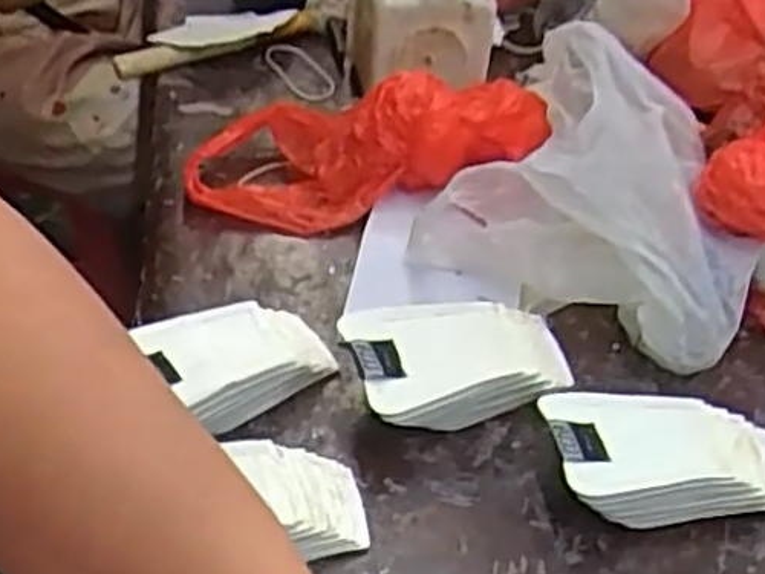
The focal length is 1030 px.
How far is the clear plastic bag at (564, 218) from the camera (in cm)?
75.5
